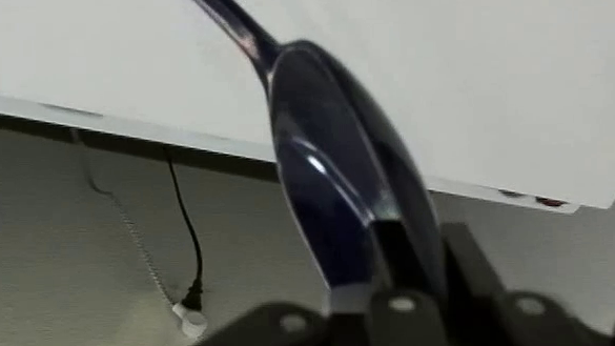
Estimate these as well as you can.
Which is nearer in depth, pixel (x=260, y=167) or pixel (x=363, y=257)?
pixel (x=363, y=257)
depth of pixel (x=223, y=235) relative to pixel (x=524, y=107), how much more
approx. 48.9 centimetres
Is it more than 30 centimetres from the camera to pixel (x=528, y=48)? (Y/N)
Y
